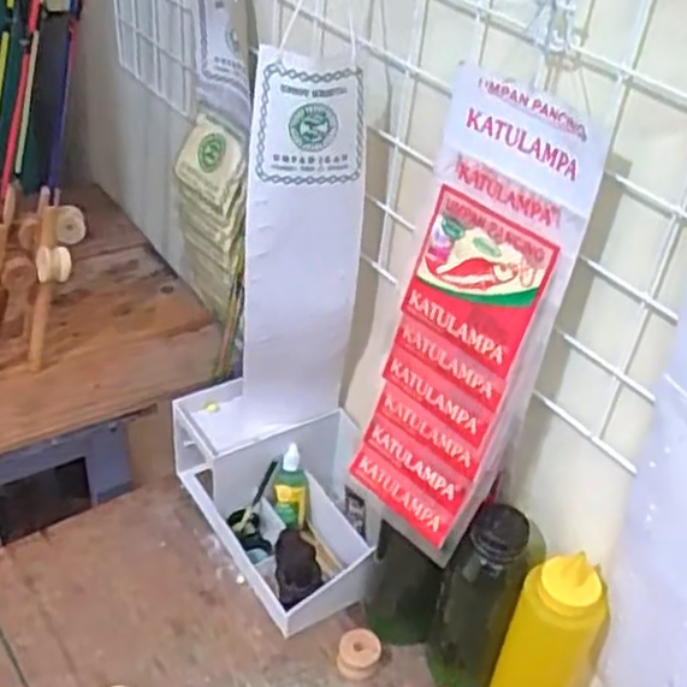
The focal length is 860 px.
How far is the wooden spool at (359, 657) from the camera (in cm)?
72.9
